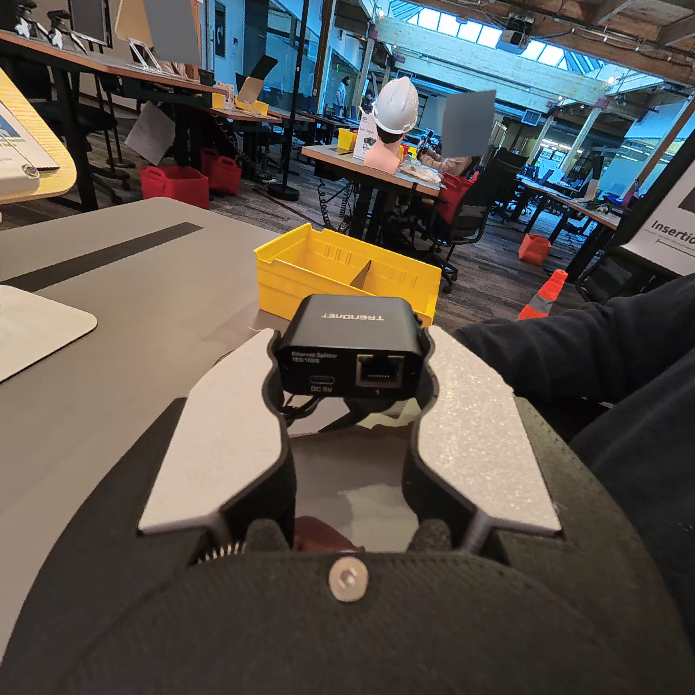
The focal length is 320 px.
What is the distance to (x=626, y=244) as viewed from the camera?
0.55 meters

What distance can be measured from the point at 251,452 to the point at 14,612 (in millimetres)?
273

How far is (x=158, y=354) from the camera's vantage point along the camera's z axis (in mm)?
412

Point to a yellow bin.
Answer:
[349, 271]

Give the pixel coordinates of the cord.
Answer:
(309, 407)

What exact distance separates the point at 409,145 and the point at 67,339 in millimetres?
2552

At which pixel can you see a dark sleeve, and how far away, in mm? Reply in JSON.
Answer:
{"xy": [590, 346], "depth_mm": 401}

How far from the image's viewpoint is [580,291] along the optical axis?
2.43 meters

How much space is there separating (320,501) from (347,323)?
24.5cm

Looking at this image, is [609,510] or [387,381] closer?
[609,510]

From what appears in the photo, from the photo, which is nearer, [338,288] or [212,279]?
[338,288]

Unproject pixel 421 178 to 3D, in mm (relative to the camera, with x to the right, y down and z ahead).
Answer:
(423, -964, 1851)

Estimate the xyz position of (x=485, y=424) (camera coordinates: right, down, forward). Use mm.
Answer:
(35, 19, 80)

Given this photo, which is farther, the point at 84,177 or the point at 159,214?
the point at 84,177

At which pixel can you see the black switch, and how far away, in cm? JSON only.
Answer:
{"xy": [353, 325], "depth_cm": 12.2}

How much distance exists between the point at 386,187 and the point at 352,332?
1863mm

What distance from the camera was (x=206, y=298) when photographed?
0.54 meters

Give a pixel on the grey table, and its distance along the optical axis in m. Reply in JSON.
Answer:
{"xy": [154, 304], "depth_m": 0.494}

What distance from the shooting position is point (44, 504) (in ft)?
0.84

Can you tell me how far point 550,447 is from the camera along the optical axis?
0.07 meters

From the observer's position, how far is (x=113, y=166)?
2.99 m

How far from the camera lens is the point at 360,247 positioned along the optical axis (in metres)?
0.64
